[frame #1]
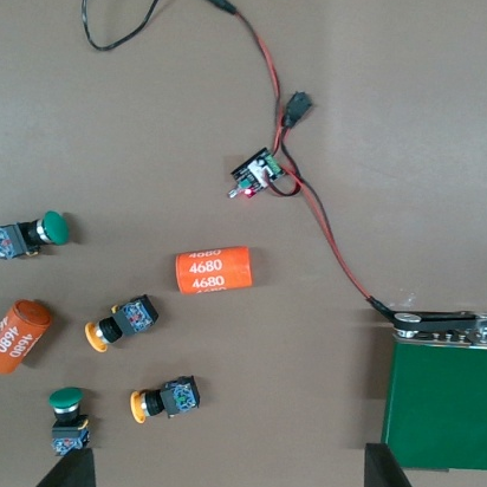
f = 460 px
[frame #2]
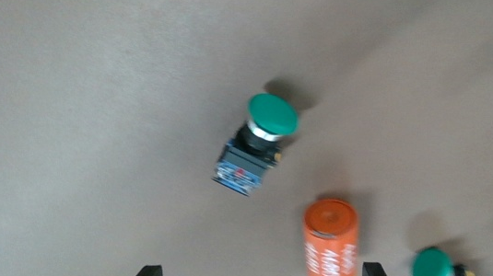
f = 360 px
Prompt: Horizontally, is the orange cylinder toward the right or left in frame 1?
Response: left

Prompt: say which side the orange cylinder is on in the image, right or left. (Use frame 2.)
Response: right

